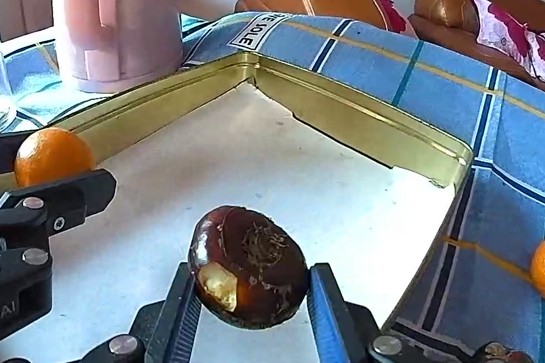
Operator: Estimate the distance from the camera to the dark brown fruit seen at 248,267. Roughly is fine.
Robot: 4 inches.
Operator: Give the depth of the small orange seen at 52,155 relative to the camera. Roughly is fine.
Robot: 5 inches.
